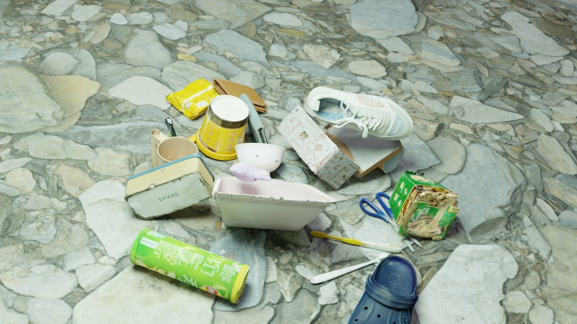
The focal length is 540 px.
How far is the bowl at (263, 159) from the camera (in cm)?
122.2
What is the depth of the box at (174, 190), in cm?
108.1
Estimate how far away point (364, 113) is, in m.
1.13
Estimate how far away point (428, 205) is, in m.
1.11
